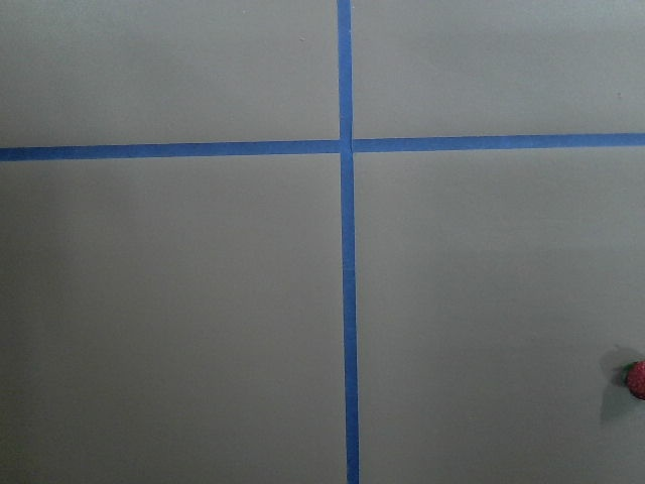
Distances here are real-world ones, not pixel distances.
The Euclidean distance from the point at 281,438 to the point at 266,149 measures 22cm.
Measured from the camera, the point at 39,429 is 36cm away.
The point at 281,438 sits 36cm from the camera.
